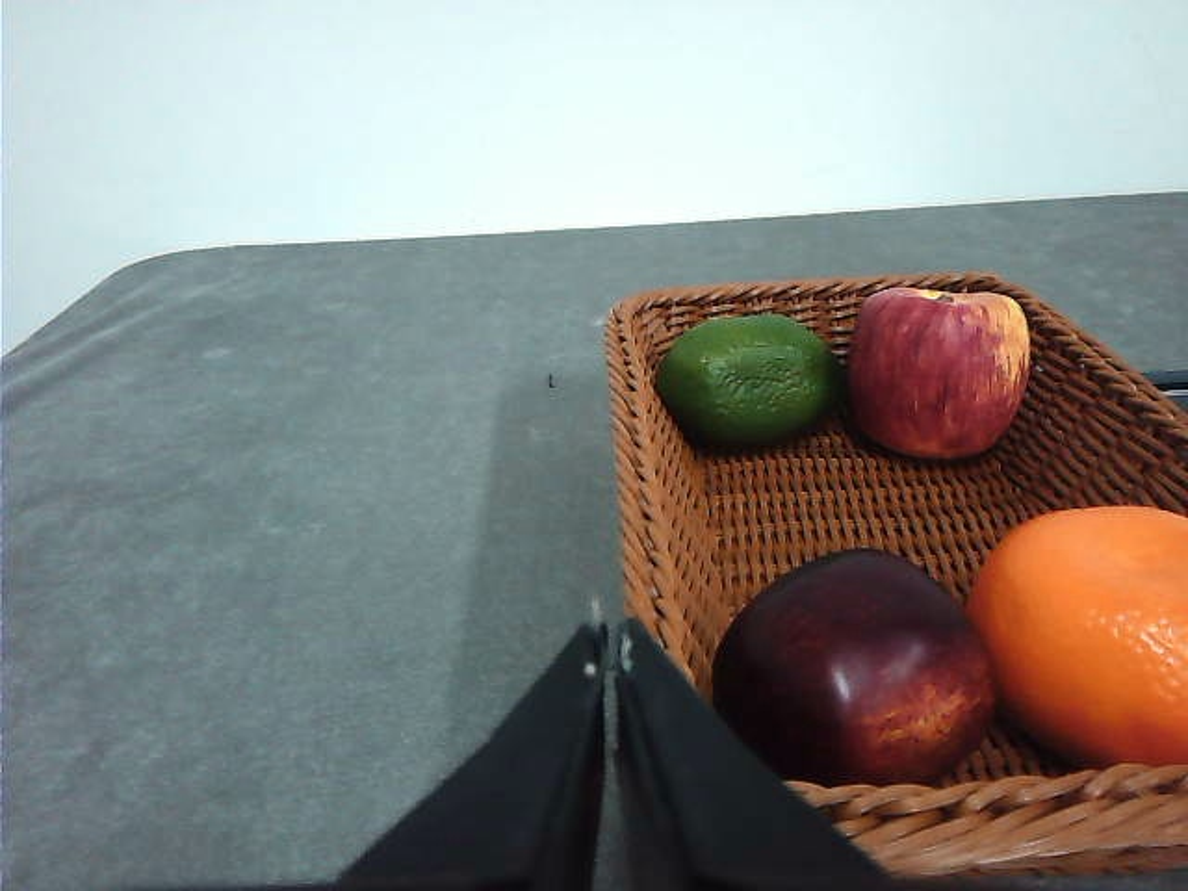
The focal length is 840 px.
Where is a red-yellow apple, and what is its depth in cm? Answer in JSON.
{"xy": [940, 370], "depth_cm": 33.0}
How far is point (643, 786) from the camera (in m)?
0.090
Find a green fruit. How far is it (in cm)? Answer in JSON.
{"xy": [747, 379], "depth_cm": 35.3}
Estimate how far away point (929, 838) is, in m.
0.162
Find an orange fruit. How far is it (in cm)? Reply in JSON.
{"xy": [1088, 632], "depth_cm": 20.8}
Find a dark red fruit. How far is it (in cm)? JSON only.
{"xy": [856, 669], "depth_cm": 19.7}
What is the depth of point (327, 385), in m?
0.490
